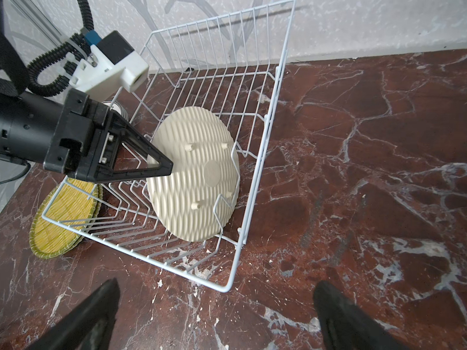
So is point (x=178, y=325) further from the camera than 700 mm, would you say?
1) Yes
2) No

2)

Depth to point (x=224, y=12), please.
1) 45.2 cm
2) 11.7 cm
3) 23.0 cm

1)

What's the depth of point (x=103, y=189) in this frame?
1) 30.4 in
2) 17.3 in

2)

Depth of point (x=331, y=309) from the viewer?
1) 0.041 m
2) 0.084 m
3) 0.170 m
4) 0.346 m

2)

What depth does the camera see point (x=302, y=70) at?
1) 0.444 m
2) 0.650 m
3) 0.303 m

1)

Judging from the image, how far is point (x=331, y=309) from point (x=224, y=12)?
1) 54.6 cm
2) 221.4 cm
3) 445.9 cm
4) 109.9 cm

1)

